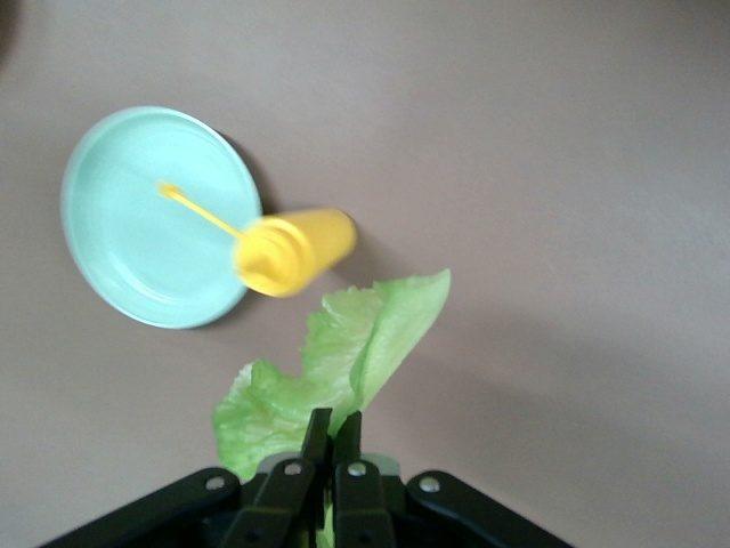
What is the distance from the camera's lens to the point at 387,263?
39.2 centimetres

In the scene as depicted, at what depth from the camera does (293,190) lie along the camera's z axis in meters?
0.397

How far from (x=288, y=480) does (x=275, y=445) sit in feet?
0.219

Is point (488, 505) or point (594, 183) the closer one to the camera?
point (488, 505)

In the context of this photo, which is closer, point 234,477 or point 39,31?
point 234,477

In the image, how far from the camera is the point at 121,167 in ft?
1.358

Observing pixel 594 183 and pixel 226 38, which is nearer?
pixel 594 183

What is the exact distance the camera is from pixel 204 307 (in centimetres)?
41.7

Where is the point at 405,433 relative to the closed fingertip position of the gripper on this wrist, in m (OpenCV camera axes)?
(0.047, 0.090, 0.257)

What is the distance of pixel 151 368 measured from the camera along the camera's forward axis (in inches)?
18.27

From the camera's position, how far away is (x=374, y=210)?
38.5cm

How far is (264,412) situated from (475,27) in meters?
0.324

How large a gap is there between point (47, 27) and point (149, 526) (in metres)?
0.500

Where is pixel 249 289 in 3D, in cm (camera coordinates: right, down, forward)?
(-11.4, 1.3, 42.5)

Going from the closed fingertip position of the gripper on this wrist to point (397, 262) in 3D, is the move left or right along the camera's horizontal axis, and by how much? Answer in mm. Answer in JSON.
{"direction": "right", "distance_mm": 37}

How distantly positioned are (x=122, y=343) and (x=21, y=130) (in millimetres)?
236

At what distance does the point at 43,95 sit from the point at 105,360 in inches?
10.77

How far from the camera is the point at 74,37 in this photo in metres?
0.410

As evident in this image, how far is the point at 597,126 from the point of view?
0.340 meters

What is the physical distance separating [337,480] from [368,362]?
0.194 ft

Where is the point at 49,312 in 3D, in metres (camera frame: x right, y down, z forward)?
(-0.346, 0.040, 0.475)

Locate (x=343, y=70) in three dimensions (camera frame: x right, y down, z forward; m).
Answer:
(-0.020, -0.172, 0.369)

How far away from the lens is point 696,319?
0.353 m

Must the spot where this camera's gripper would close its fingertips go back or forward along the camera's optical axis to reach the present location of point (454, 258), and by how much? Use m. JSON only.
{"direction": "forward", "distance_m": 0.216}

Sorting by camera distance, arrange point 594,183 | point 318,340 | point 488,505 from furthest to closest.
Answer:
1. point 594,183
2. point 318,340
3. point 488,505

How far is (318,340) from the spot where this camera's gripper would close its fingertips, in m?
0.042

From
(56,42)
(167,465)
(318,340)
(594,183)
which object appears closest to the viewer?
(318,340)
